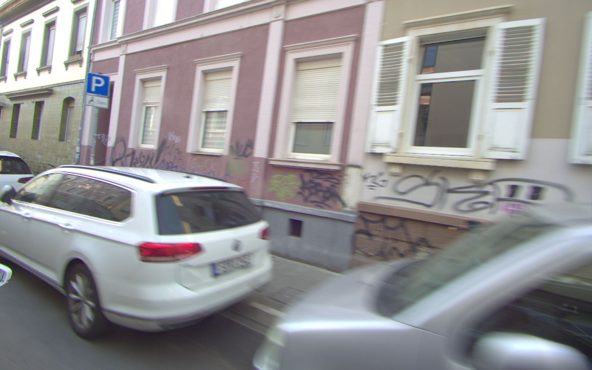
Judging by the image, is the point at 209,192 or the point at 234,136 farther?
the point at 234,136

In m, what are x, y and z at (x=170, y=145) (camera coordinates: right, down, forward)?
(-3.32, -1.21, 7.96)

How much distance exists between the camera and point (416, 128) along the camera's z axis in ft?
18.1

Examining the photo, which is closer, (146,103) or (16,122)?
(146,103)

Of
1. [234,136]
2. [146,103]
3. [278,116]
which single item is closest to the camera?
[278,116]

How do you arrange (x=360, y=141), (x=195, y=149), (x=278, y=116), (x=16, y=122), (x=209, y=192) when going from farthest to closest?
(x=16, y=122), (x=195, y=149), (x=278, y=116), (x=360, y=141), (x=209, y=192)

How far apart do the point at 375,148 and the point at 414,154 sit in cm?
63

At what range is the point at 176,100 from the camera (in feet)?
26.2

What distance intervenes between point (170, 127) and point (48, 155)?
303 inches

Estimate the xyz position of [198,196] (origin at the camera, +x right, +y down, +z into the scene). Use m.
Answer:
(-0.94, 0.03, 2.88)

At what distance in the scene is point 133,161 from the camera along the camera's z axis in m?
8.92

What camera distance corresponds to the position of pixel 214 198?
3.02 meters

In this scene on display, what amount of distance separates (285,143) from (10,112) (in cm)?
1609

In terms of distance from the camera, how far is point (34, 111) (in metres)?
13.0

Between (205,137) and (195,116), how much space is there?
0.54m

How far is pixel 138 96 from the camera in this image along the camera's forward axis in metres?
8.99

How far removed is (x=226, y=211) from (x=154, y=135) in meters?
7.05

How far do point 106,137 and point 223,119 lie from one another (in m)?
6.19

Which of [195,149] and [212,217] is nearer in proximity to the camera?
[212,217]

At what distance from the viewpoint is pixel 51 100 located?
12151 mm

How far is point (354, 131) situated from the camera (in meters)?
5.36

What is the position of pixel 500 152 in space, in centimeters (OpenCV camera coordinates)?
(279, -54, 418)

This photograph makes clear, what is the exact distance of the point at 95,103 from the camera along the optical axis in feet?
20.8
